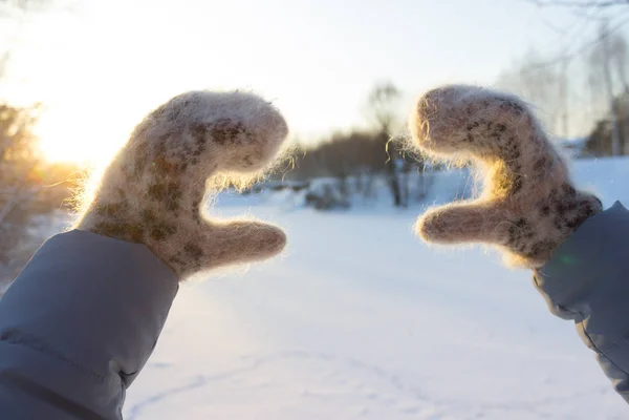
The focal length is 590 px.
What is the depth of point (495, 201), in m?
0.530
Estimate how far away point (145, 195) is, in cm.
48.2
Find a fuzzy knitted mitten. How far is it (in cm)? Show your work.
Position in the image: (180, 177)
Edges: (132, 240), (262, 100)
Size in the image = √((262 - 132)² + (240 - 100)²) = 191 px
Actual size ≈ 16.0 cm
Distance from the camera = focal length × actual size / size in the image = 590 × 16.0 / 191 = 49.4 cm
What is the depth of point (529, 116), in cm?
50.6
